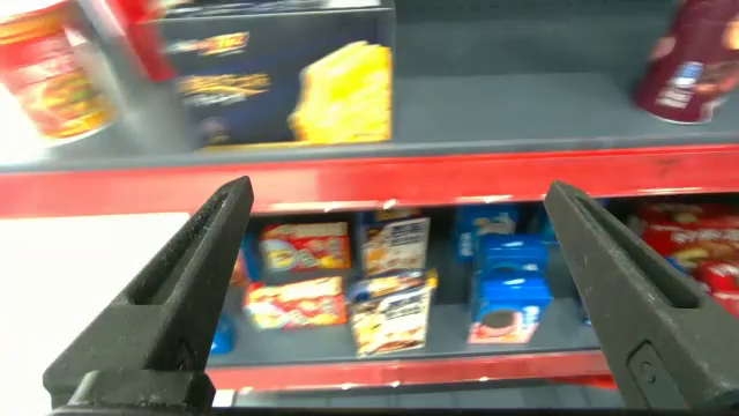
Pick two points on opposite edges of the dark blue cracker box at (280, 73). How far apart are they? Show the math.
True size ≈ 17.0 cm
Endpoints: (177, 76), (392, 70)
Size in the image = √((392 - 177)² + (76 - 70)²) = 215 px
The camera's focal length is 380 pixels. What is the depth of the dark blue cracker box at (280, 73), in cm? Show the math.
Distance = focal length × true size / size in the image = 380 × 17.0 / 215 = 30.0 cm
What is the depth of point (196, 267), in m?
0.085
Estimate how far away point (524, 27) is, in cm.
47.5
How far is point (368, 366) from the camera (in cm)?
60.8
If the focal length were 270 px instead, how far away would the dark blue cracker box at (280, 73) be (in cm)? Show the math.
Distance = focal length × true size / size in the image = 270 × 17.0 / 215 = 21.3 cm
